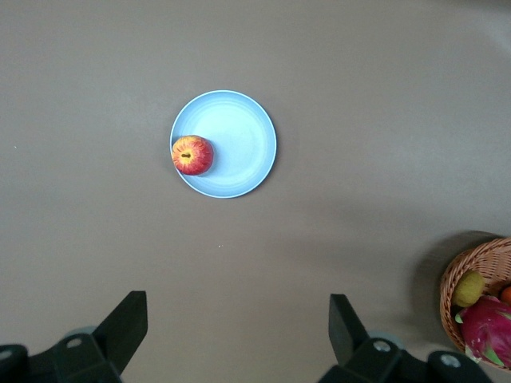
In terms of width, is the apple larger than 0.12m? No.
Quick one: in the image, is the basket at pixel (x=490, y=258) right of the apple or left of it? Right.
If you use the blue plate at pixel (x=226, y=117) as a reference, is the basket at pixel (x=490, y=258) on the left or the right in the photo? Right.
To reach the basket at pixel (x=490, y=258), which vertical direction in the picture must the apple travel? Down.
